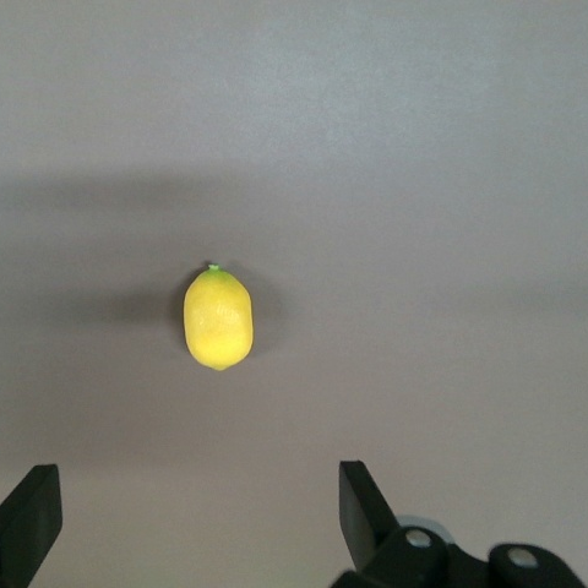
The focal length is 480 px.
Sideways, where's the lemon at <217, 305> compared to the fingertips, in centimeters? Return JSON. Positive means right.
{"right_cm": 0.1}

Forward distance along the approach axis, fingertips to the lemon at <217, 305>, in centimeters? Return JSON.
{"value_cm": 23.0}

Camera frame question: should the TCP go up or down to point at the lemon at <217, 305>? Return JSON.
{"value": "up"}

